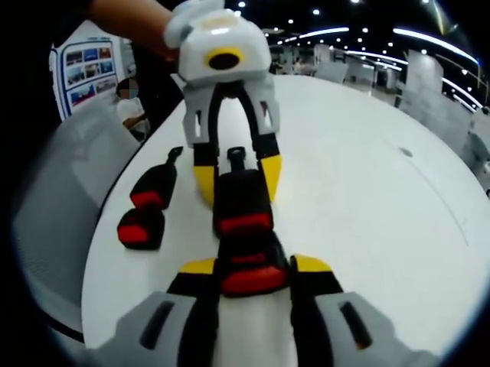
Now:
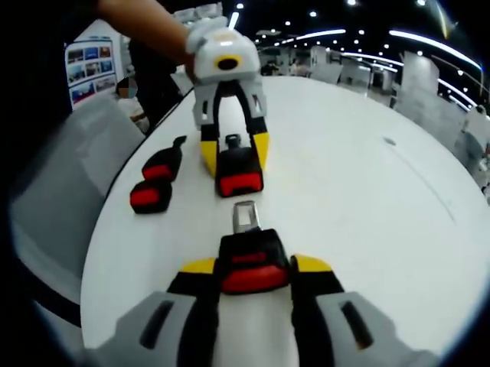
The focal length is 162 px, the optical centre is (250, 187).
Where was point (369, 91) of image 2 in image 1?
[373, 90]
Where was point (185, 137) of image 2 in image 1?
[181, 148]
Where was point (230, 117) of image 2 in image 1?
[234, 123]
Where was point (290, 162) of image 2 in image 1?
[303, 185]
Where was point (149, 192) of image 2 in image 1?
[137, 229]
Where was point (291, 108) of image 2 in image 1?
[299, 112]
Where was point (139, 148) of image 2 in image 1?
[133, 160]
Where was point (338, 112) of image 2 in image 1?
[349, 116]
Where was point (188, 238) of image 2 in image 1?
hidden
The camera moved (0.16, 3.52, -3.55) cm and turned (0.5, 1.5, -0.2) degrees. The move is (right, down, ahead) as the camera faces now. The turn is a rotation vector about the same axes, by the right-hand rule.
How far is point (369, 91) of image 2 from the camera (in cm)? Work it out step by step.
Match in image 1: (373, 90)
Lens distortion: too large to triangulate
Depth ≈ 367.0 cm
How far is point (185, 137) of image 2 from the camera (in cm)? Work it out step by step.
Match in image 1: (181, 148)
Lens distortion: too large to triangulate
Depth ≈ 30.6 cm
